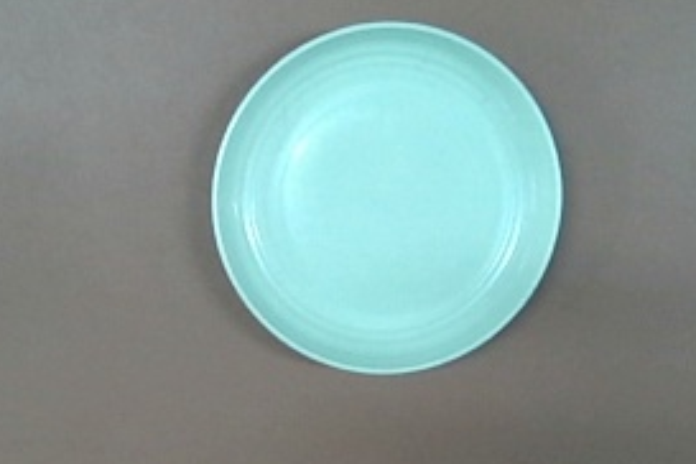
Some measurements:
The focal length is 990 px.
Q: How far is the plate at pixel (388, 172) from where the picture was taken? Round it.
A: roughly 58 cm
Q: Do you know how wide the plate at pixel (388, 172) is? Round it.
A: roughly 20 cm
